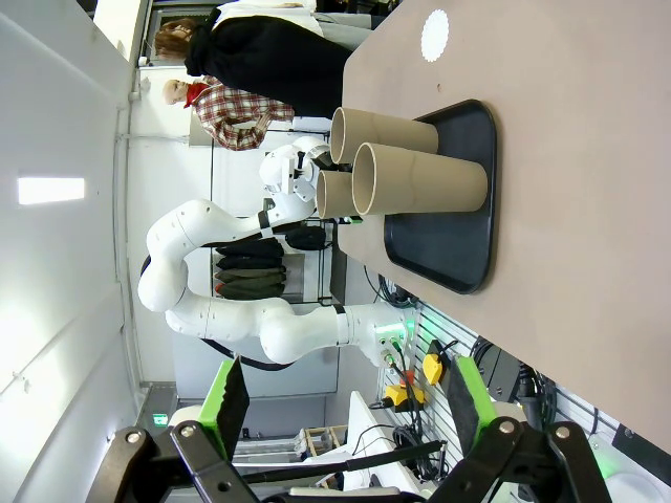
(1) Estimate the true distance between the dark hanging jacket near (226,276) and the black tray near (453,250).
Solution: About 363.3 cm.
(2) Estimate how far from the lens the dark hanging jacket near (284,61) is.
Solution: About 167.5 cm.
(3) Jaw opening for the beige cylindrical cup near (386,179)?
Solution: About 7.1 cm.
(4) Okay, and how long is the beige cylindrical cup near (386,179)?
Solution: About 17.3 cm.
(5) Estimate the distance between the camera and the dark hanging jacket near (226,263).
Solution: About 392.4 cm.
